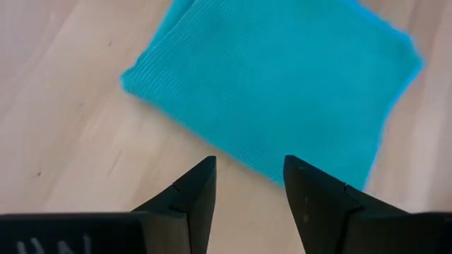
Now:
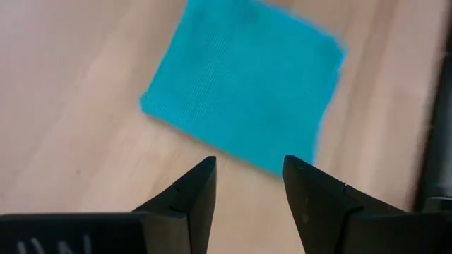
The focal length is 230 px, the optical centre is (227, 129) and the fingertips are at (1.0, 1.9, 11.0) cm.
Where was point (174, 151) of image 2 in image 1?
[163, 144]
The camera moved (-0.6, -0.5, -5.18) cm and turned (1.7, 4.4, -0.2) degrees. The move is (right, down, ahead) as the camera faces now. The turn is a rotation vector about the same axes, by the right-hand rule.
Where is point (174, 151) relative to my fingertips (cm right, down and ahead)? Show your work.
Same point in image 1: (163, 144)
Lens distortion: small
Corrected for the turn = (163, 144) rotated by (-1.7, -4.4, 0.2) degrees = (143, 151)
Shift in x = 143 - 174 = -31 px
Pixels from centre = 143 - 227 = -84 px
Depth = (focal length × move right - pixels from centre × move ahead) / shift = (230 × (-0.6) - (-84) × (-5.18)) / (-31) = (-138 - 435.12) / (-31) = -573.12 / (-31) = 18.5 cm
Right of the camera = (x - centre x) × depth / focal length = (174 - 227) × 18.5 / 230 = -4.3 cm
Down from the camera = (y - centre y) × depth / focal length = (151 - 129) × 18.5 / 230 = 1.8 cm
Offset = (right, down, depth) - fingertips = (-4.3, 1.8, 18.5) - (1.0, 1.9, 11.0) = (-5.3, -0.1, 7.5) cm
Between the fingers? no
